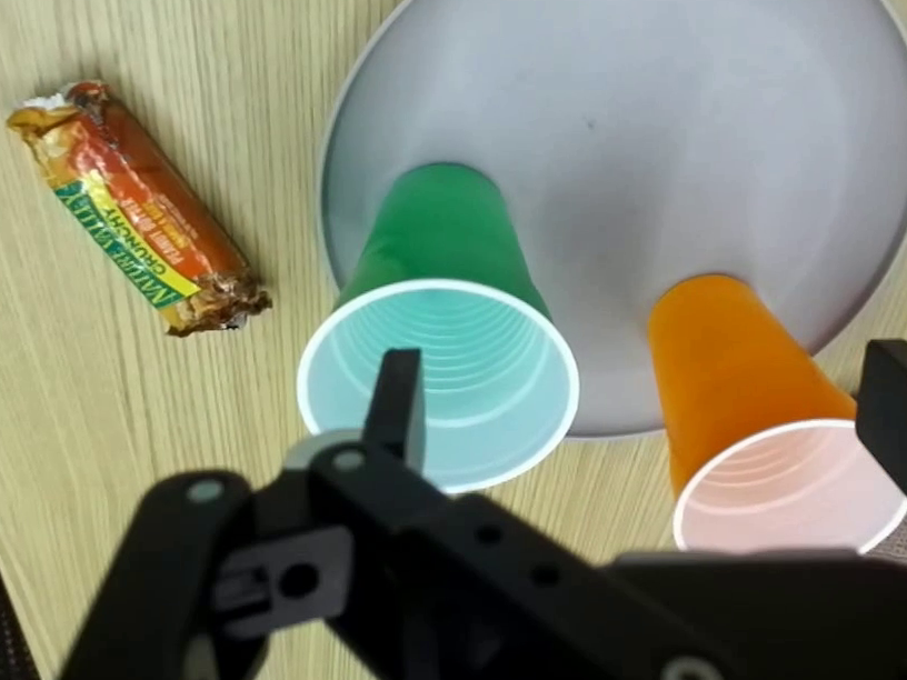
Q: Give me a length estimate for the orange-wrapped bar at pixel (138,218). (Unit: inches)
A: 4.6 inches.
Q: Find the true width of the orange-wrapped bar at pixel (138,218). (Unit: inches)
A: 1.7 inches.
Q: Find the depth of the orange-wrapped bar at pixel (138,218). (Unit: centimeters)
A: 33.0 centimeters.
